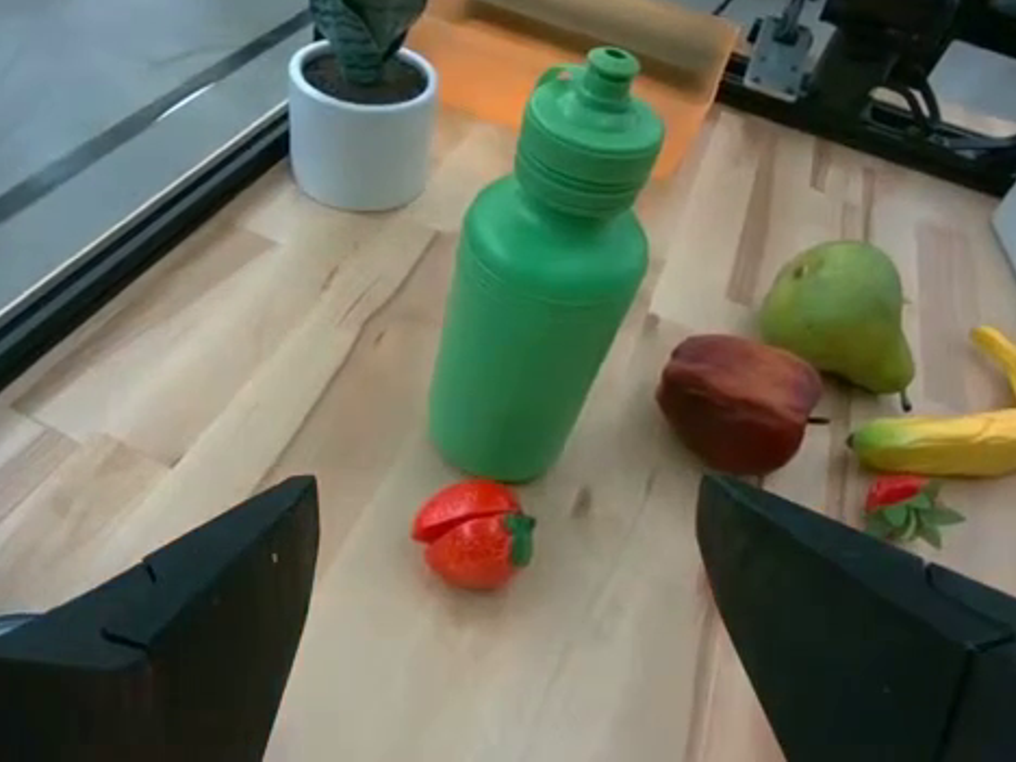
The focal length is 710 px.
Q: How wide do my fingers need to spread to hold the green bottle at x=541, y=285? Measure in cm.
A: 7.0 centimeters wide.
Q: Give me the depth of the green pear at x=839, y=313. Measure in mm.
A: It's roughly 389 millimeters from the lens.
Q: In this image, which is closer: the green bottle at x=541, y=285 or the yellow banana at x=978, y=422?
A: The green bottle is closer to the camera.
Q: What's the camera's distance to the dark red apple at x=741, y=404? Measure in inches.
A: Its depth is about 13.2 inches.
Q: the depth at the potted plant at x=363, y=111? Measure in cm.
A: About 41.4 centimeters from the camera.
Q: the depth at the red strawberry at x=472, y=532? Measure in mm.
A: About 285 millimeters from the camera.
